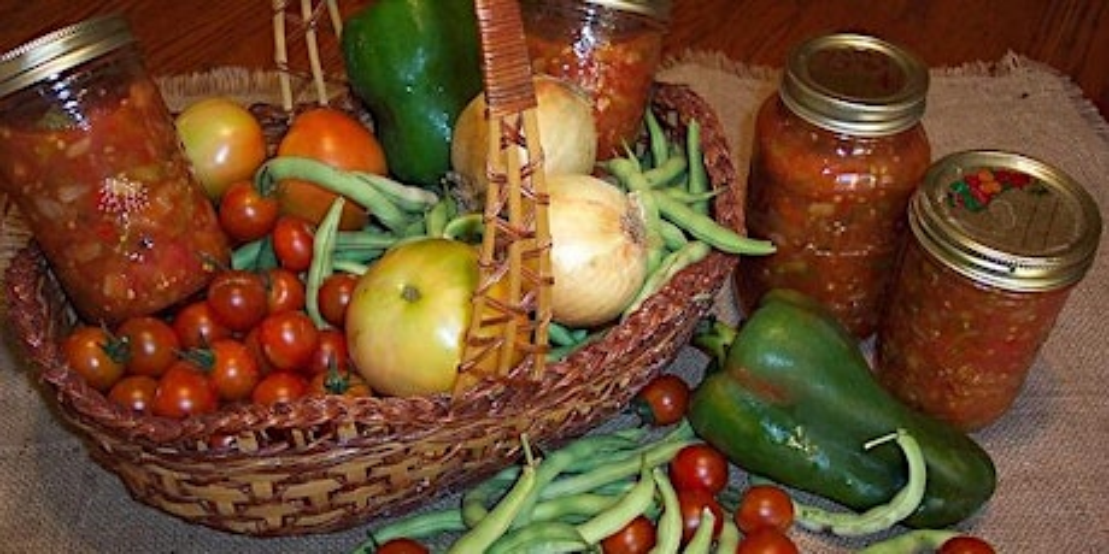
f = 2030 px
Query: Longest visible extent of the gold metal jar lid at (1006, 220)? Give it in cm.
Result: Approx. 8.9 centimetres.
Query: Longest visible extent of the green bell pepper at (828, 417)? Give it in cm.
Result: Approx. 15.6 centimetres.
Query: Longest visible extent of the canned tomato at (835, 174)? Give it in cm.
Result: Approx. 13.0 centimetres.
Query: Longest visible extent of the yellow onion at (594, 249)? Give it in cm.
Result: Approx. 6.7 centimetres.
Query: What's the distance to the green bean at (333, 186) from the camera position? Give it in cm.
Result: Approx. 96.6 centimetres.
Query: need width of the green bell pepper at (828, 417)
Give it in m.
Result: Approx. 0.071 metres.
